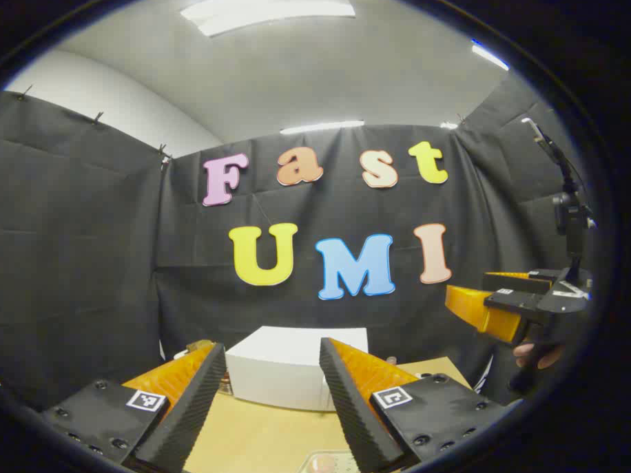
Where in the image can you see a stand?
(570, 212)

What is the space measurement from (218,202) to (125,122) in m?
1.395

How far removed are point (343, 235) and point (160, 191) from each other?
1.149 meters

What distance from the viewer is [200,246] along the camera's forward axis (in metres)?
1.071

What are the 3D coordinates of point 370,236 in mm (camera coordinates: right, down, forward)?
(276, -2, 1066)

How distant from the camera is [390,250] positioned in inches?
40.94

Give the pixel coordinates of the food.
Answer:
(322,465)

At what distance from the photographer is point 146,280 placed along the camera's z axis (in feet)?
3.031

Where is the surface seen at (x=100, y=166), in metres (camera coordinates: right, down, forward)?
(-1.098, -0.463, 0.682)

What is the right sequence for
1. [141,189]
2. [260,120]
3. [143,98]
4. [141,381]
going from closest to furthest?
[141,381] < [141,189] < [143,98] < [260,120]

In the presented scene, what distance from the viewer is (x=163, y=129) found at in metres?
1.566

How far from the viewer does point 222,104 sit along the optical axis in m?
1.920

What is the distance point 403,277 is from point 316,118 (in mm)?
2329

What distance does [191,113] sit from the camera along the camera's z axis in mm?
1937

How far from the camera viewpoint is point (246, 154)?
1.151m

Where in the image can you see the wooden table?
(261, 440)

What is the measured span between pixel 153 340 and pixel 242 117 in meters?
2.710

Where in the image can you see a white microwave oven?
(290, 370)

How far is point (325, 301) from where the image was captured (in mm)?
1035

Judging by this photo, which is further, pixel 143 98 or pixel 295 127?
pixel 295 127

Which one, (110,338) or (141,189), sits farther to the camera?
(141,189)
